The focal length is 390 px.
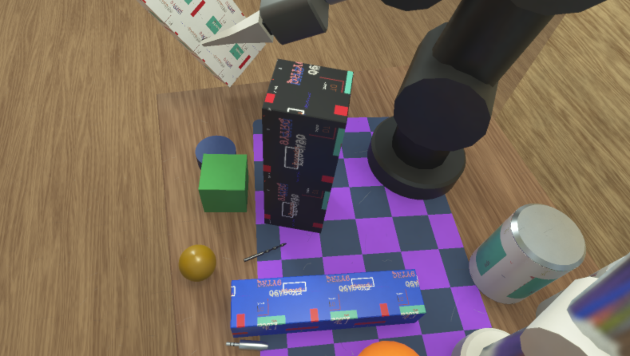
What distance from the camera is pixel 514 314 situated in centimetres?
45.0

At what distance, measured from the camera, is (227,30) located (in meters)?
0.46

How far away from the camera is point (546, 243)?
37.9 centimetres

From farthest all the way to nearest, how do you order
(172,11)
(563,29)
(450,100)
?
(563,29)
(172,11)
(450,100)

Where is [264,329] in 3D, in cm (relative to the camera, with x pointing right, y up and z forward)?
(-5.0, -15.1, 39.0)

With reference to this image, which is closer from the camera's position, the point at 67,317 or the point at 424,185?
the point at 424,185

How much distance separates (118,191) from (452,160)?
1.02 metres

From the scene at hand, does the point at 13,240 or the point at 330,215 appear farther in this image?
the point at 13,240

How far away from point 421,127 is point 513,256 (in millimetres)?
163

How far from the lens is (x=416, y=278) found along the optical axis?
421mm

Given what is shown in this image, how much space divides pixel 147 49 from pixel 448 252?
1485mm

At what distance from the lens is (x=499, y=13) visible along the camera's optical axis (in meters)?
0.33

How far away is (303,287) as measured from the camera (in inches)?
15.87

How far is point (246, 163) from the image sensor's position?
0.47m

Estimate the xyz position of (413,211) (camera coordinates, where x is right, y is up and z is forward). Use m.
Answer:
(0.129, -0.044, 0.517)

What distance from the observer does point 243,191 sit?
1.488ft

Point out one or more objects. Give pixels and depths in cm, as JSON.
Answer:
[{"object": "ball", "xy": [197, 263], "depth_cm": 41.0}, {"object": "plug", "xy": [250, 345], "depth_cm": 39.5}, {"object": "box", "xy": [324, 302], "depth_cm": 39.6}, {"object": "can", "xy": [526, 254], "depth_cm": 37.5}]

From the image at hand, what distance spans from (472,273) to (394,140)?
189 millimetres
